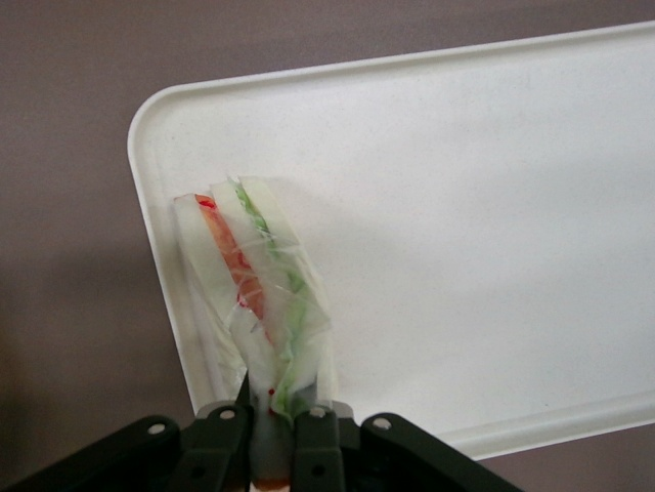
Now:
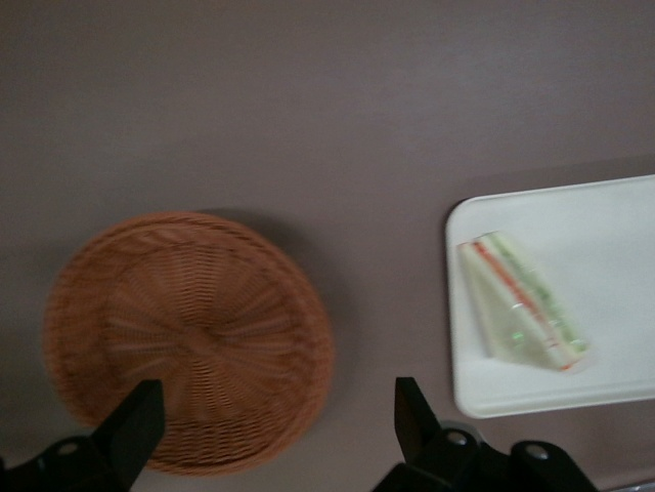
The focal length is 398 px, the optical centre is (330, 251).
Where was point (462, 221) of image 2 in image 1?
[164, 140]
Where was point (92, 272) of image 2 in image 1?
out of view
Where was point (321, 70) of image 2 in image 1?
out of view
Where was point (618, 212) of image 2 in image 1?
[465, 120]
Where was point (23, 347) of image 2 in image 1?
out of view
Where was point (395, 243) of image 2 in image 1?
[40, 187]
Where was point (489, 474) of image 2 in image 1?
on the gripper
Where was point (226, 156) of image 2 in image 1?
out of view
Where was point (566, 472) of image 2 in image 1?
on the gripper
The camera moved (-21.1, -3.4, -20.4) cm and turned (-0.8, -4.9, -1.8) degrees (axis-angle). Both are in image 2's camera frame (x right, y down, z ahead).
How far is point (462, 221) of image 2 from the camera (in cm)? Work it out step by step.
Match in image 1: (164, 140)
Lens distortion: small
With the camera's turn undone = (164, 140) rotated by (0.8, 4.9, 1.8) degrees = (206, 133)
Shift in x = 206 - 462 = -256 px
Pixels from centre = 206 - 330 = -124 px
Depth = (focal length * move right - pixels from centre * move ahead) / shift = (398 * (-21.1) - (-124) * (-20.4)) / (-256) = (-8397.8 - 2529.6) / (-256) = -10927.4 / (-256) = 42.7 cm
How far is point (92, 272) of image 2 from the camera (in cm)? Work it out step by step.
Match in image 1: out of view, so can't triangulate
Depth by eye ≈ 39.9 cm
